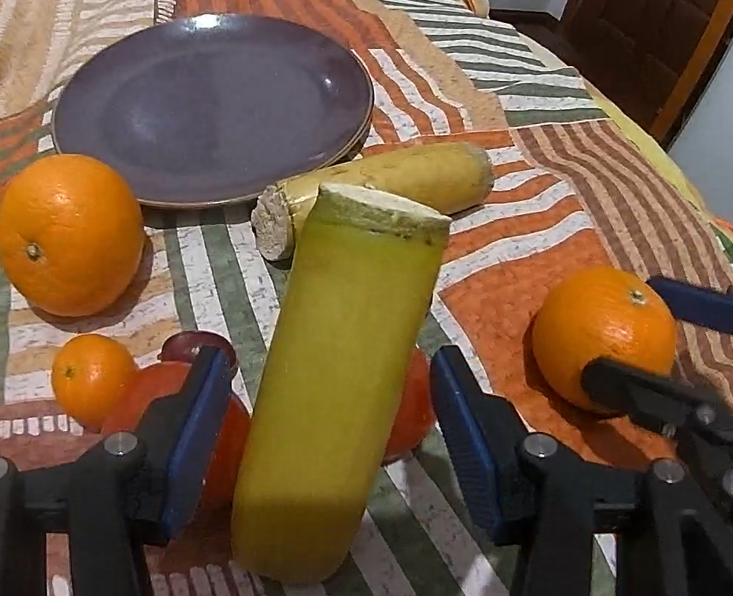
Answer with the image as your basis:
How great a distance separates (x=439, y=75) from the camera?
0.298 meters

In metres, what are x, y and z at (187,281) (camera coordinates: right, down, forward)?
(-0.075, -0.006, 0.183)

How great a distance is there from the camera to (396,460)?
153 mm

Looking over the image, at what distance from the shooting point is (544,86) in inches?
12.41

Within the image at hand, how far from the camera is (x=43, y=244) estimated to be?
0.136m

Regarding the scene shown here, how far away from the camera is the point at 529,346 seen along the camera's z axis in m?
0.188

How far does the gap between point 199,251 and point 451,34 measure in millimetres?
302

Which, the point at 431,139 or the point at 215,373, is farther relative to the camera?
the point at 431,139

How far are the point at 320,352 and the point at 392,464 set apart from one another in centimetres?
7.1

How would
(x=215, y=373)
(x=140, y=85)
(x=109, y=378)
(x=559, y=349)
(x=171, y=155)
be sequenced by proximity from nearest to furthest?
1. (x=215, y=373)
2. (x=109, y=378)
3. (x=559, y=349)
4. (x=171, y=155)
5. (x=140, y=85)

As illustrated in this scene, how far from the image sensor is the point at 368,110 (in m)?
0.241

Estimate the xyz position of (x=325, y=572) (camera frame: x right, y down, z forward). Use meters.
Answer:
(-0.010, 0.080, 0.114)

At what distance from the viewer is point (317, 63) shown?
0.880 ft

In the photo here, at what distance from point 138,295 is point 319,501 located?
121mm

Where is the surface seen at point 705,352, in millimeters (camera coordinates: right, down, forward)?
(197, 38, 211)

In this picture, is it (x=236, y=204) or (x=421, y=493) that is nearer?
(x=421, y=493)

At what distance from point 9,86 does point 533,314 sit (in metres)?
0.382

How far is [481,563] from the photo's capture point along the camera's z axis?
0.402ft

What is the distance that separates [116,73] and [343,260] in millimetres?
246

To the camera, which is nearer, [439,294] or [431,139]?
[439,294]

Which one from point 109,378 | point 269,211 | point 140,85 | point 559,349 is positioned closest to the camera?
point 109,378

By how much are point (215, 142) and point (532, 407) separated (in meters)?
0.204

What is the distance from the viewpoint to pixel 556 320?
0.166m
